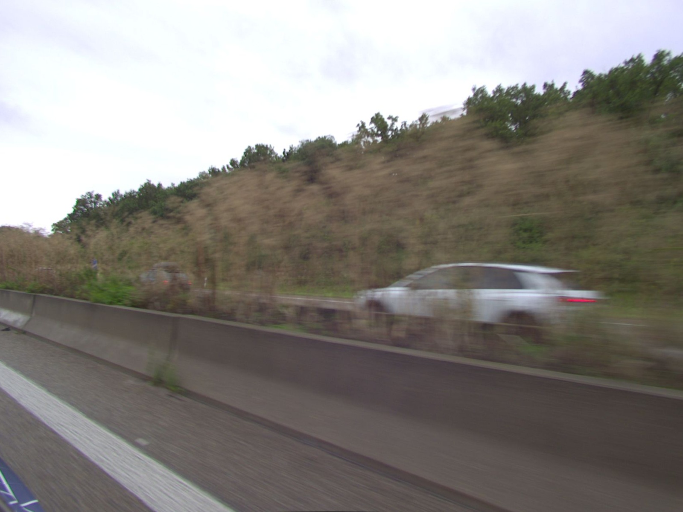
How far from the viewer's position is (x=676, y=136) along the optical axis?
2.50 metres

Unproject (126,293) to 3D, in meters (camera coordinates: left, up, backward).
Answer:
(3.56, -0.60, -6.99)

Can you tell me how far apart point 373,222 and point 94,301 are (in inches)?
230

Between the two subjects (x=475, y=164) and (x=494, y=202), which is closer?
(x=494, y=202)

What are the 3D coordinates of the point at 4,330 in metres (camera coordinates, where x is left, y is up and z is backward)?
(7.47, -1.60, -9.30)

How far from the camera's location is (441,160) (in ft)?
11.9

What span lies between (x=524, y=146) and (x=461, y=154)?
64 cm

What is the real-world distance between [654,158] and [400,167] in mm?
1871

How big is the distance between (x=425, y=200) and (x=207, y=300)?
436 centimetres

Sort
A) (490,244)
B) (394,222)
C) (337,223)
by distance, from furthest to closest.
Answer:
(337,223) → (394,222) → (490,244)

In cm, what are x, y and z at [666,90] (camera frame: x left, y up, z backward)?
(-180, 89, -240)

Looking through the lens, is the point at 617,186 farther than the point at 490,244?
No

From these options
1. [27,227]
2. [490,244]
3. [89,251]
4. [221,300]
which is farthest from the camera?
[27,227]

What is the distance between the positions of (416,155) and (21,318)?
975cm

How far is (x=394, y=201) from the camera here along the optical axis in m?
4.24

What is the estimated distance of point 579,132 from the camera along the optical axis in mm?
2920

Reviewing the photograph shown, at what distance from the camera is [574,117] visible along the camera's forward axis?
298cm

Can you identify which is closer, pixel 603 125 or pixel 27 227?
pixel 603 125

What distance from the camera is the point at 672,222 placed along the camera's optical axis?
268cm

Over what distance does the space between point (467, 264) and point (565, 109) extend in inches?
52.2

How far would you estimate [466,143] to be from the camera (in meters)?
3.29

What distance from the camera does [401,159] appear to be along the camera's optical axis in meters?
3.87

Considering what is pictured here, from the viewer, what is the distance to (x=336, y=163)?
4.29 metres
